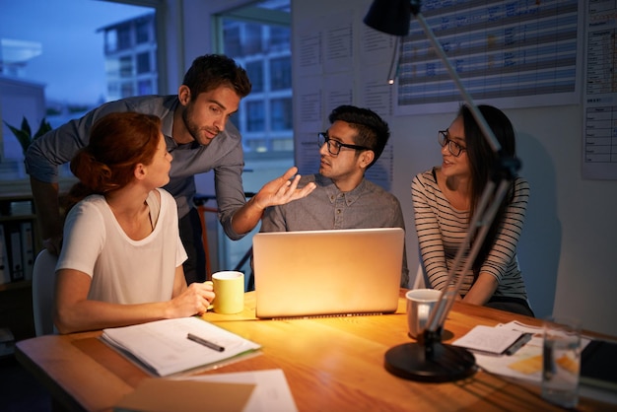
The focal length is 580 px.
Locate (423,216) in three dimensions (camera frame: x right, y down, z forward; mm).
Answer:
(455, 41, 2303)

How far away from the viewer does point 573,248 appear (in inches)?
93.9

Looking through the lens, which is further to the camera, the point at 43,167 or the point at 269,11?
the point at 269,11

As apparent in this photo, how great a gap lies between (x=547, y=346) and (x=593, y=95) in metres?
1.48

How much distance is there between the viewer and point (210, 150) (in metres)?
2.51

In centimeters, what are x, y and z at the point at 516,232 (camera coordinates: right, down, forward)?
(79, 10, 220)

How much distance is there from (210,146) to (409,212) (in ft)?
3.57

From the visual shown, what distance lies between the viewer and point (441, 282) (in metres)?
2.20

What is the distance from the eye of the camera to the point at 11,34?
12.7 feet

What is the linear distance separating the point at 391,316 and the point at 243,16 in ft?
10.7

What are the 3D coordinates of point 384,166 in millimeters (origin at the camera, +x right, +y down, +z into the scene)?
(403, -210, 3066)

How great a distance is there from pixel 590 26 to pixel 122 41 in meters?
3.36

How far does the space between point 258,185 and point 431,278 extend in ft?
7.78

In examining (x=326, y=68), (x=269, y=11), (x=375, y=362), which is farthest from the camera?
(x=269, y=11)

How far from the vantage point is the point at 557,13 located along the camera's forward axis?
7.64 ft

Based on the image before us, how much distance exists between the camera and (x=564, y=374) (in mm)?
1086

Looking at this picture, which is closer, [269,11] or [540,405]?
[540,405]

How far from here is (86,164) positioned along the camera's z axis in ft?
5.50

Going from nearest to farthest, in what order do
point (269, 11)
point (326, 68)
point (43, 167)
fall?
point (43, 167), point (326, 68), point (269, 11)

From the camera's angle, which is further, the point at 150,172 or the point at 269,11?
the point at 269,11

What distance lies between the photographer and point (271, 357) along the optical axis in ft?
4.27

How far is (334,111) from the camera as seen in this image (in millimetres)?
2473

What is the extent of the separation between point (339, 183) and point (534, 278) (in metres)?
0.96
